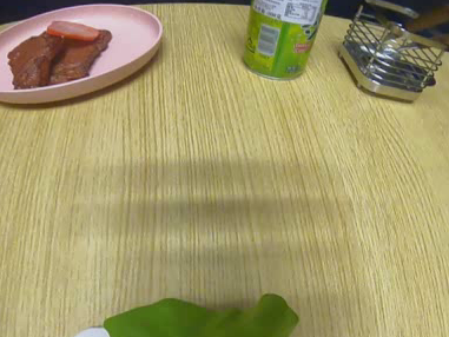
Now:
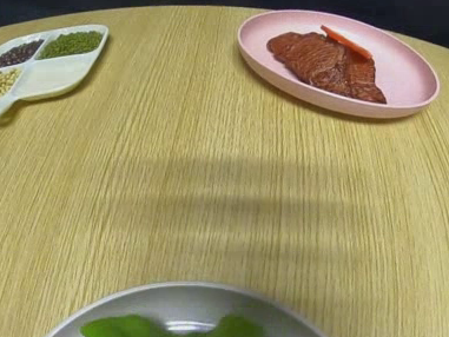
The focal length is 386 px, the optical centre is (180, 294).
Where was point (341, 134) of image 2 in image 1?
[37, 123]
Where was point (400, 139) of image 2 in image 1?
[101, 110]
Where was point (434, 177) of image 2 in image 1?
[127, 138]
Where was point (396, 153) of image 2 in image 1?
[89, 125]
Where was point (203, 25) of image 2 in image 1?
out of view
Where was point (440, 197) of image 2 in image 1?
[127, 157]
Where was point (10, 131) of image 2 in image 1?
out of view
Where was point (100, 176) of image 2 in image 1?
out of view
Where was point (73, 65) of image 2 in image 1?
out of view
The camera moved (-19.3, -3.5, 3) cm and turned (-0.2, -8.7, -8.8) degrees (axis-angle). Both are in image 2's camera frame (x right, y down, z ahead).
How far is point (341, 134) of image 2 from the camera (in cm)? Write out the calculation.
In image 1: (37, 123)
Lens distortion: too large to triangulate
Depth ≈ 28.6 cm
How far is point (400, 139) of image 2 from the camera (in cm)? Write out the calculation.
In image 1: (101, 110)
Lens distortion: too large to triangulate
Depth ≈ 28.1 cm
